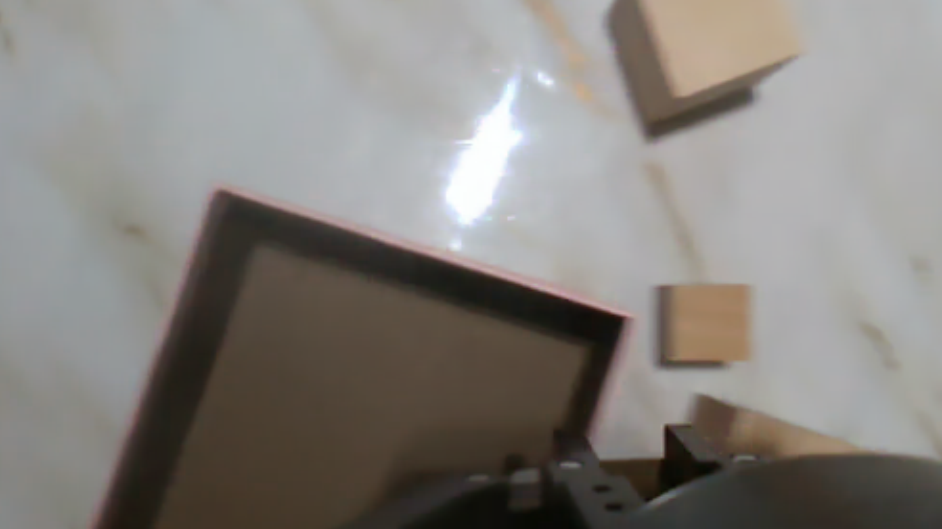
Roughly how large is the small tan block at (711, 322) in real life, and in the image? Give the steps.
Physical size ≈ 3.2 cm
Opposite edges: (665, 322), (749, 322)
Size in the image = 749 - 665 = 84 px
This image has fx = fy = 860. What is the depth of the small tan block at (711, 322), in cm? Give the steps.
Depth = focal length × physical size / size in the image = 860 × 3.2 / 84 = 32.8 cm
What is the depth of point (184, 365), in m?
0.315
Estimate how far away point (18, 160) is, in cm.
34.6
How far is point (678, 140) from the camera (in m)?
0.357
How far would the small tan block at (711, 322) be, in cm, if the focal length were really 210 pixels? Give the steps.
Depth = focal length × physical size / size in the image = 210 × 3.2 / 84 = 8.0 cm
